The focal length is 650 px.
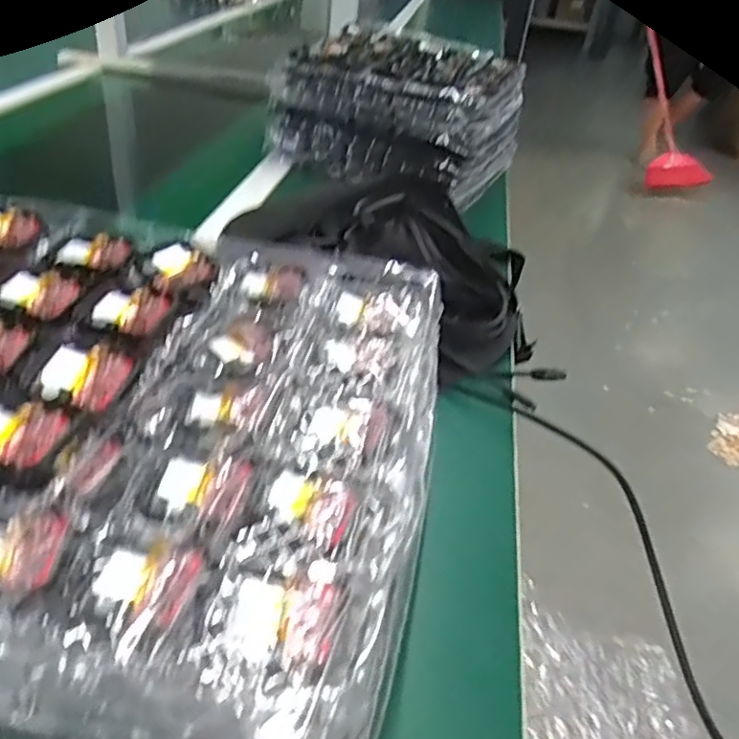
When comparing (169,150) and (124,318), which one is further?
(169,150)

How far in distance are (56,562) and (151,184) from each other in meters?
1.36

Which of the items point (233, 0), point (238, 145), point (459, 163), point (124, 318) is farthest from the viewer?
point (233, 0)

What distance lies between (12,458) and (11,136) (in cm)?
137.8

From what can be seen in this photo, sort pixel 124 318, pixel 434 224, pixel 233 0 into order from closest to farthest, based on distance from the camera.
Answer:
pixel 124 318 < pixel 434 224 < pixel 233 0

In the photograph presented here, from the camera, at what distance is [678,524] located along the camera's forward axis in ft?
4.86

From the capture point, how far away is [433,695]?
1.034 feet

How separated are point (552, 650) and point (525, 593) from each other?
0.403ft

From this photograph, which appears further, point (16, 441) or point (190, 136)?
point (190, 136)

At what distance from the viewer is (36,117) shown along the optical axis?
1.34 meters

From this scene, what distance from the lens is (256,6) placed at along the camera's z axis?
7.366 feet

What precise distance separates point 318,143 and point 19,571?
0.76 meters

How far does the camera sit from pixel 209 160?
1376 millimetres

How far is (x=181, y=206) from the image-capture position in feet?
4.77

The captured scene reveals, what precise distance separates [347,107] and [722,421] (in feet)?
4.37

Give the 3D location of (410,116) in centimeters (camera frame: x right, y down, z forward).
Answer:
(5.1, -31.9, 81.3)

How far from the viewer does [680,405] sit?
174.2 cm

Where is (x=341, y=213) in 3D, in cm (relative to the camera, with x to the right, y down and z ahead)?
(-2.6, -14.3, 59.5)

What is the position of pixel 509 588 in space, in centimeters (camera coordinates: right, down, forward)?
(8.2, 12.7, 37.6)

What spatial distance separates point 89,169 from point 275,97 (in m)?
0.74

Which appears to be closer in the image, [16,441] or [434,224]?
[16,441]

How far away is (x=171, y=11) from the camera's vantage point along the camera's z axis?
2.11 metres

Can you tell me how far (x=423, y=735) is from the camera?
303mm
